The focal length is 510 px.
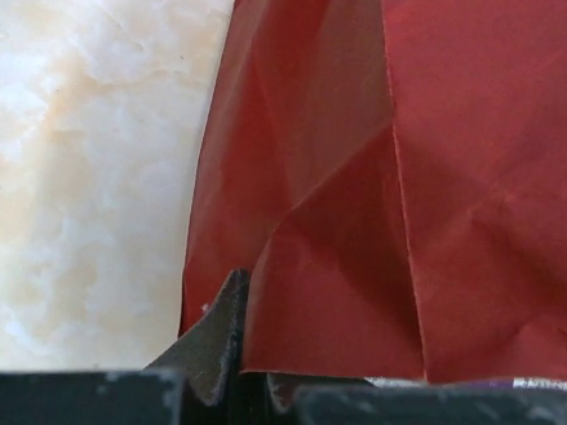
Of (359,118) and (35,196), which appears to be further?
(35,196)

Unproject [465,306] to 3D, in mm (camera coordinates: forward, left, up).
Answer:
(76, -27, -14)

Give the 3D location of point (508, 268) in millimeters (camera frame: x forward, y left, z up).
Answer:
(78, -34, -8)

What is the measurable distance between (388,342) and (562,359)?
0.02 m

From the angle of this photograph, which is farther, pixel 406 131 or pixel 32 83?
pixel 32 83

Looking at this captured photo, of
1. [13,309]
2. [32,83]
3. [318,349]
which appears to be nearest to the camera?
[318,349]

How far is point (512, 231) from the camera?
0.257 ft

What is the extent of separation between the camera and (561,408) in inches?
1.32

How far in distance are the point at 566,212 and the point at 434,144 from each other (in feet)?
0.07

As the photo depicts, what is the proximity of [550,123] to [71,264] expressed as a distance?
0.18 meters

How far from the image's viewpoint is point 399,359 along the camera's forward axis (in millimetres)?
75

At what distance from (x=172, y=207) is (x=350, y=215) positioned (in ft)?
0.49

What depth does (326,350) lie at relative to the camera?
81 millimetres

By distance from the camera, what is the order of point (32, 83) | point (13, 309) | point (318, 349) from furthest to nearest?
point (32, 83), point (13, 309), point (318, 349)

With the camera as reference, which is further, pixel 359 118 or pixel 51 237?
pixel 51 237

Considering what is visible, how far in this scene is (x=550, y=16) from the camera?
0.313 feet

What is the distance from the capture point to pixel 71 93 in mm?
223

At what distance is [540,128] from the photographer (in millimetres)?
85

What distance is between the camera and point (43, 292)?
19.9cm

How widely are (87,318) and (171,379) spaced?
0.19m

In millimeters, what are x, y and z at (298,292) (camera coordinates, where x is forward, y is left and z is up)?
(91, -3, -14)

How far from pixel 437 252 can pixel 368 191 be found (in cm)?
1.6

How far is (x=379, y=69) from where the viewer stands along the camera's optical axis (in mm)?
93
